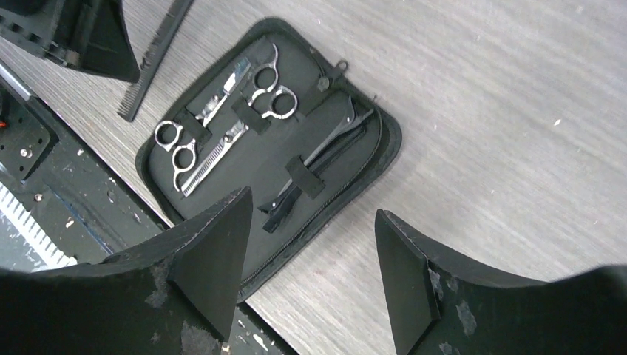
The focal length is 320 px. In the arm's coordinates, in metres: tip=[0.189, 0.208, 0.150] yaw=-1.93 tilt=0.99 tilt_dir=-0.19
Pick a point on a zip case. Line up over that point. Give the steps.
Zip case: pixel (284, 132)
Where the gripper would land: (350, 211)
Gap right in the image ≈ -0.060 m
Gap up in the image ≈ 0.071 m
Image right, in the arm's axes = (cos(yaw), sin(yaw)) = (cos(-1.93), sin(-1.93)) = (-0.352, -0.936)
Image up, in the arm's axes = (-sin(yaw), cos(yaw)) = (0.936, -0.352)
Move = gap right · image right + gap up · image up = -0.060 · (-0.352, -0.936) + 0.071 · (0.936, -0.352) = (0.088, 0.031) m
New position = tip + move = (0.189, 0.208) + (0.088, 0.031) = (0.277, 0.239) m
Length of the move = √(0.088² + 0.031²) = 0.093 m
Lined up to begin with (within 0.02 m)? 0.093 ≥ 0.02, so no
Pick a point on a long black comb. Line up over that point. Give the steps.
Long black comb: pixel (144, 80)
Where the gripper would land: (350, 211)
Gap right in the image ≈ -0.220 m
Gap up in the image ≈ 0.136 m
Image right, in the arm's axes = (cos(yaw), sin(yaw)) = (cos(-1.93), sin(-1.93)) = (-0.352, -0.936)
Image up, in the arm's axes = (-sin(yaw), cos(yaw)) = (0.936, -0.352)
Move = gap right · image right + gap up · image up = -0.220 · (-0.352, -0.936) + 0.136 · (0.936, -0.352) = (0.205, 0.158) m
New position = tip + move = (0.189, 0.208) + (0.205, 0.158) = (0.394, 0.366) m
Length of the move = √(0.205² + 0.158²) = 0.259 m
Lined up to begin with (within 0.02 m)? 0.259 ≥ 0.02, so no
